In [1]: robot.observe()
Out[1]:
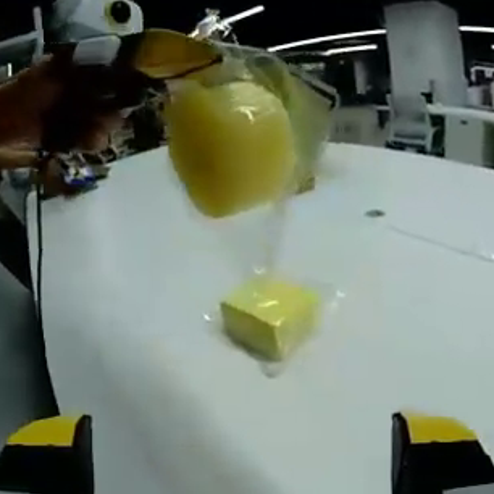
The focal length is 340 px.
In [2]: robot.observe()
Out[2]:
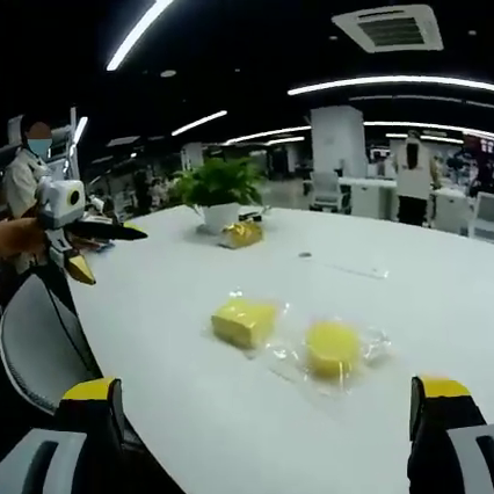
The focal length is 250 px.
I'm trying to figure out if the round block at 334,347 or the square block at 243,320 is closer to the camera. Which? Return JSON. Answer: {"answer": "round block"}
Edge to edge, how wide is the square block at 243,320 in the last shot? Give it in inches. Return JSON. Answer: {"answer_in": 4.0}
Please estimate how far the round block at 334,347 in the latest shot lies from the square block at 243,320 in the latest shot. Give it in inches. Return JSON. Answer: {"answer_in": 5.8}
